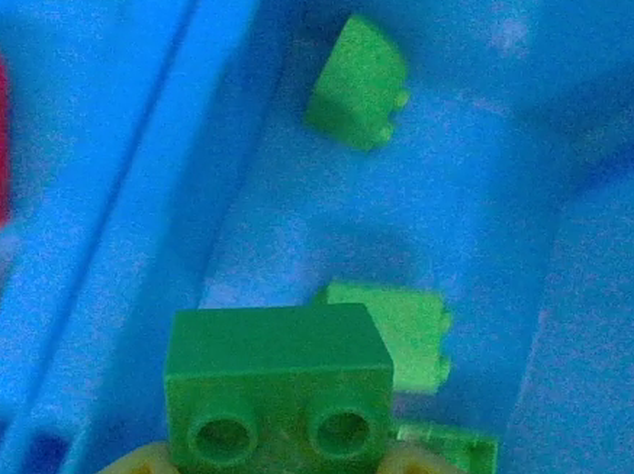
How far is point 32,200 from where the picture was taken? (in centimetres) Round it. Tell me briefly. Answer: Looking through the camera, point 32,200 is about 20 centimetres away.
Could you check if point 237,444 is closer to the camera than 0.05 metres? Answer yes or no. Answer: No
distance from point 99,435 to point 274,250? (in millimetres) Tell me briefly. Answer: The 3D distance between point 99,435 and point 274,250 comes to 119 millimetres.
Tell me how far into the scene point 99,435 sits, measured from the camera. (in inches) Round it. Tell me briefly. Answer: Seen from the camera, point 99,435 lies at a depth of 4 inches.
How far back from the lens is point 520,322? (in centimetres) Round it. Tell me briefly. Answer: The z-distance from the camera to point 520,322 is 22 centimetres.
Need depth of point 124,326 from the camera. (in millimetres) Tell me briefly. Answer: The camera is separated from point 124,326 by 97 millimetres.
